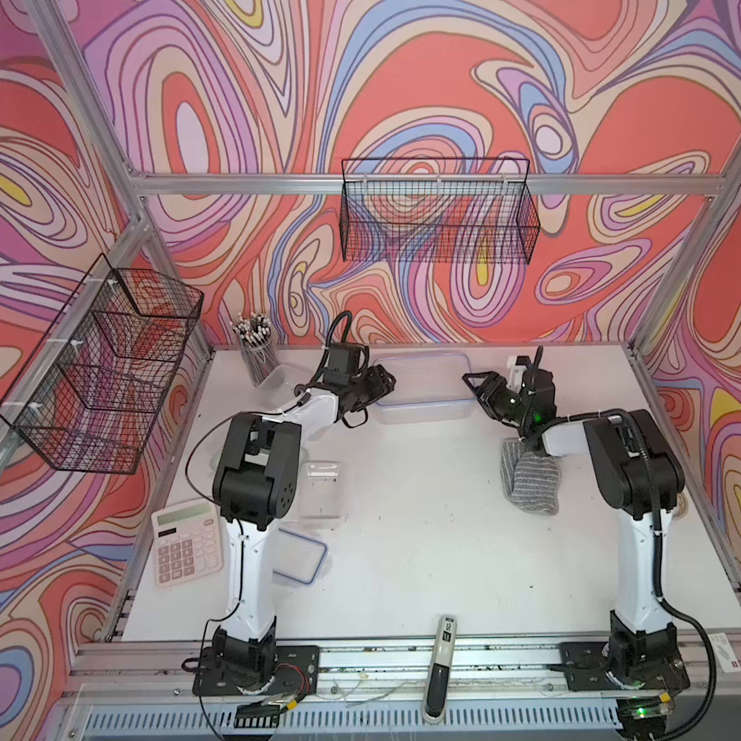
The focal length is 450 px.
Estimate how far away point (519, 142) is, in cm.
87.9
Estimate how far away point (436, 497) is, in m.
0.941
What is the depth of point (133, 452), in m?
0.655
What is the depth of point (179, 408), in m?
1.134
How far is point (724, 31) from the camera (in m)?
0.744
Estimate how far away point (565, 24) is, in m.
0.745
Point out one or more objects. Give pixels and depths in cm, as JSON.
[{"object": "small blue rimmed lid", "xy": [295, 557], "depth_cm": 87.2}, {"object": "small clear box blue lid", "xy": [318, 501], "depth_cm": 94.9}, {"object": "white calculator", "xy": [185, 541], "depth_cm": 86.3}, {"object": "aluminium frame rail", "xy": [141, 183], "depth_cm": 89.4}, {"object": "mesh pen cup", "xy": [254, 331], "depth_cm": 100.7}]
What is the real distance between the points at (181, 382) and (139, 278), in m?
0.300
